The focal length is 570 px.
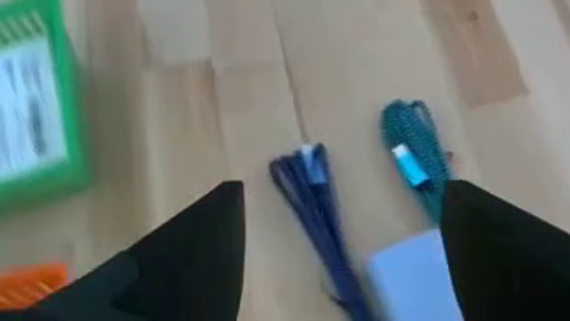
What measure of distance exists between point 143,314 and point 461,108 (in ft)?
0.950

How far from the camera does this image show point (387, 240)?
0.302 meters

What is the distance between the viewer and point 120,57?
14.32 inches

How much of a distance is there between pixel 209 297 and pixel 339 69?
0.275 meters

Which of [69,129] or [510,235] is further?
[69,129]

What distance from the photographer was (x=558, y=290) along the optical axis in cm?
6.9

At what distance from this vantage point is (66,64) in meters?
0.301

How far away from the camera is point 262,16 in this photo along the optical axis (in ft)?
1.186

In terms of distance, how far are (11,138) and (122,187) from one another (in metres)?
0.064

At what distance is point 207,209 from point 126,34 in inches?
12.02

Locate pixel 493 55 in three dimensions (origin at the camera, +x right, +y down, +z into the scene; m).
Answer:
(0.123, -0.062, 0.332)

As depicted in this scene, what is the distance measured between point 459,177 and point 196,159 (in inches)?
5.78

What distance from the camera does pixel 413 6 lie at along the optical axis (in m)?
0.351

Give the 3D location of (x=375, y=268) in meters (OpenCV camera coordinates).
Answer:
(0.042, 0.050, 0.273)

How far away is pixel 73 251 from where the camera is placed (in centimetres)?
32.1

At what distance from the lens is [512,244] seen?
7.9 cm

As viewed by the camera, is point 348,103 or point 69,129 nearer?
point 69,129

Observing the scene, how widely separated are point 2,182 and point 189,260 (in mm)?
234

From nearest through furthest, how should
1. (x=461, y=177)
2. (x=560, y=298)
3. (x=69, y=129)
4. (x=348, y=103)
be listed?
1. (x=560, y=298)
2. (x=69, y=129)
3. (x=461, y=177)
4. (x=348, y=103)

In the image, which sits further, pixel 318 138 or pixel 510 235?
pixel 318 138

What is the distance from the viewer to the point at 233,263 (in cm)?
9.3

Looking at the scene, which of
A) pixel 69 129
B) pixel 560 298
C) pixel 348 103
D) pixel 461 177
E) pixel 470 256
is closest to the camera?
pixel 560 298

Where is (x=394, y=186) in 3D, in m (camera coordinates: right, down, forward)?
(0.059, 0.013, 0.312)
